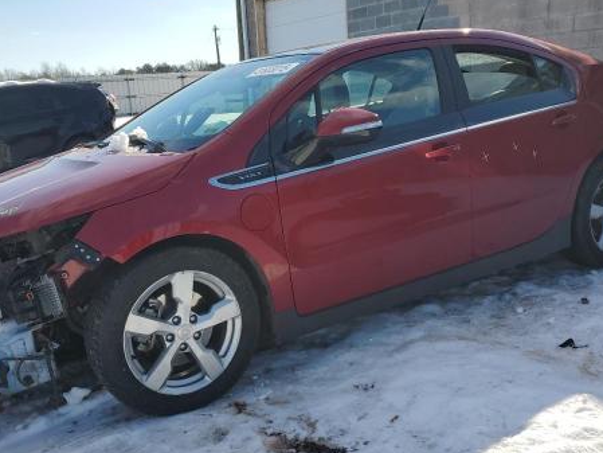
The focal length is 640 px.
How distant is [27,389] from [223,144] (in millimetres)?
1381

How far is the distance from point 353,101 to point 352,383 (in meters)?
1.43

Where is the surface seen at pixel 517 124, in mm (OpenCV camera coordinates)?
(1251, -591, 3723)

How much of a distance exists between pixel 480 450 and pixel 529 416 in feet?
1.07

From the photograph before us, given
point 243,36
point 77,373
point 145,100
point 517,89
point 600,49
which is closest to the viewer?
point 77,373

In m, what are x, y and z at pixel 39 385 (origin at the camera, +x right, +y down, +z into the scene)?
(-1.15, 0.69, 2.82)

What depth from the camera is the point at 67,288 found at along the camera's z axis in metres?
2.67

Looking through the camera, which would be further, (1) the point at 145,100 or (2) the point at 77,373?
(1) the point at 145,100

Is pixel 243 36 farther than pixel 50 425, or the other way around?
pixel 243 36

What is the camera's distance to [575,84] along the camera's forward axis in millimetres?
4036

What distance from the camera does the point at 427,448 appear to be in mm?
2414

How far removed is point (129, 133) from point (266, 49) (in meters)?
11.7

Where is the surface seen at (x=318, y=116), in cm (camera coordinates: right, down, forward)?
(9, -55, 321)

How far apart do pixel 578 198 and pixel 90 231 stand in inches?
116

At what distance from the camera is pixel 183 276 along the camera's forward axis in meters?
2.77

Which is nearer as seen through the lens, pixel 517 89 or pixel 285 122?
pixel 285 122

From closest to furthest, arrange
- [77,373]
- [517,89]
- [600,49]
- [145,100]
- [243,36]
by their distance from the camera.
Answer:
[77,373] → [517,89] → [600,49] → [243,36] → [145,100]

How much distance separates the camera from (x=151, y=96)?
31807 mm

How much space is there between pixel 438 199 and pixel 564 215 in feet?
3.53

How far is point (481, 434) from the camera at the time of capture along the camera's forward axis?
245 cm

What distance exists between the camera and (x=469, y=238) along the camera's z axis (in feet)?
11.7

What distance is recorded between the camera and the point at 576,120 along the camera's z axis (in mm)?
3962

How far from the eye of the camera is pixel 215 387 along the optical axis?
2.91m
